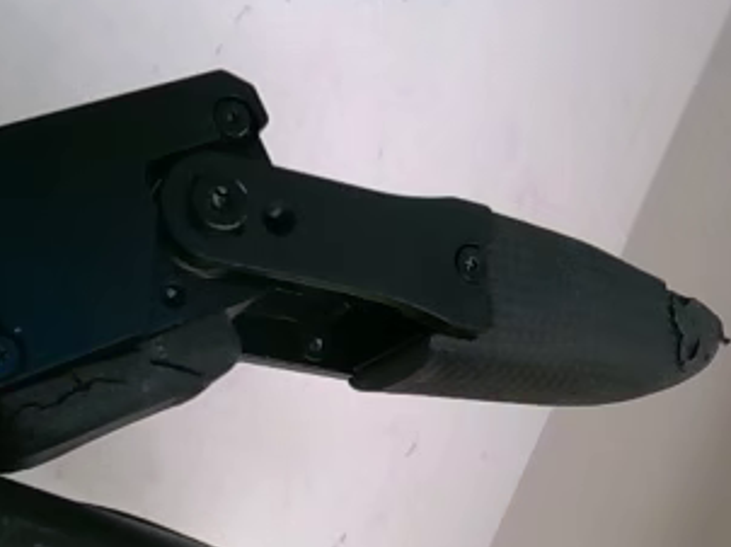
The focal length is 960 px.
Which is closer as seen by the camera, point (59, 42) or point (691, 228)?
point (59, 42)

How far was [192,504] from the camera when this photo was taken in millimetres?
332

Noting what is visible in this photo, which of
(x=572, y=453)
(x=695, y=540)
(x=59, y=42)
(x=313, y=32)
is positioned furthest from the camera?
(x=695, y=540)

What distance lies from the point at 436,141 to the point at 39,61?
225mm

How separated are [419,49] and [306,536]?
208 millimetres

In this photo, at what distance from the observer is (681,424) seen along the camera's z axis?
2.774 feet

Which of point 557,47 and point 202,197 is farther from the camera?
point 557,47

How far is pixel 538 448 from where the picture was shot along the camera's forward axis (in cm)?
65.6

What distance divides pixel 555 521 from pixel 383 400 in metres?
0.321

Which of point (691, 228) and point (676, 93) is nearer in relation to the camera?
point (676, 93)

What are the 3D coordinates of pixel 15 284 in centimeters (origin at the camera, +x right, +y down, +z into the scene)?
(-2.9, 0.1, 7.8)

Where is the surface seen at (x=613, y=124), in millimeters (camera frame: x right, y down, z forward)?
(158, -94, 636)

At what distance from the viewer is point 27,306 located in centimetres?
7.8

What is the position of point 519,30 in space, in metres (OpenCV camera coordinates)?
(0.071, -0.113, 0.465)

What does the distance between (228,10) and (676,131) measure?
22.55 inches

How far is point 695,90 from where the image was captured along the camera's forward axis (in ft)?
2.609

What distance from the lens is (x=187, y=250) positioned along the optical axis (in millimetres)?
84

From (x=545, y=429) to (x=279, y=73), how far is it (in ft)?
1.359

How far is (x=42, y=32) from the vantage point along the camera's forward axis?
22.9cm

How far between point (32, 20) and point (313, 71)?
0.121 m

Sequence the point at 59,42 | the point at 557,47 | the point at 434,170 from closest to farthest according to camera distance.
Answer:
the point at 59,42
the point at 434,170
the point at 557,47

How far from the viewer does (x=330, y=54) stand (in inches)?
13.26

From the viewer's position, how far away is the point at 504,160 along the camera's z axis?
0.501 metres
